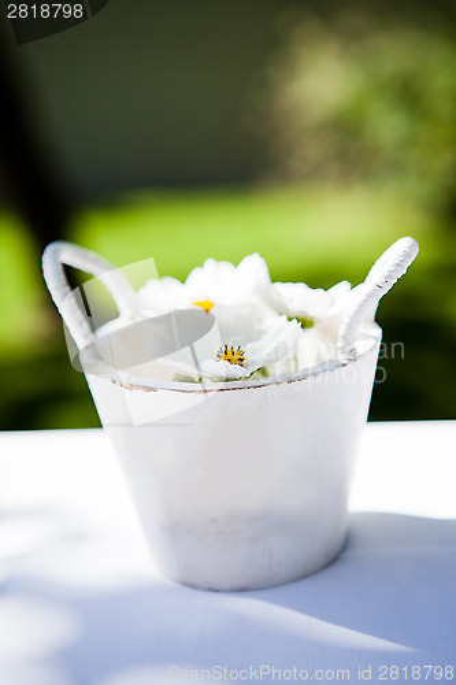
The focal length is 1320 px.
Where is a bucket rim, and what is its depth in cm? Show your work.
Position in the image: (207, 385)
Opposite edges: (86, 374), (380, 341)
Size in pixels = √((380 - 86)² + (374 - 341)²) = 296 px
Actual size ≈ 12.4 cm
Depth = focal length × actual size / size in pixels = 1320 × 12.4 / 296 = 55.3 cm
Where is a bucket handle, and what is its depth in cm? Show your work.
Position in the image: (374, 292)
Opposite edges: (338, 356), (408, 237)
Size in pixels = √((408 - 338)² + (356 - 237)²) = 138 px
Actual size ≈ 5.6 cm
Depth = focal length × actual size / size in pixels = 1320 × 5.6 / 138 = 53.6 cm
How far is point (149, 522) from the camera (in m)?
0.584
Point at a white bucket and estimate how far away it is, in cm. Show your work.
Position in the image: (230, 451)
Opposite edges: (44, 270), (343, 539)
Size in pixels = √((343 - 44)² + (539 - 270)²) = 402 px
Actual size ≈ 17.0 cm
Depth = focal length × actual size / size in pixels = 1320 × 17.0 / 402 = 55.8 cm
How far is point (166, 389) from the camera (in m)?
0.538
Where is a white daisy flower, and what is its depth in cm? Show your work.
Position in the image: (236, 344)
Opposite edges: (162, 362), (299, 325)
Size in pixels = √((299 - 162)² + (362 - 325)²) = 142 px
Actual size ≈ 6.1 cm
Depth = focal length × actual size / size in pixels = 1320 × 6.1 / 142 = 56.7 cm
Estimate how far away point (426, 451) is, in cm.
68.5
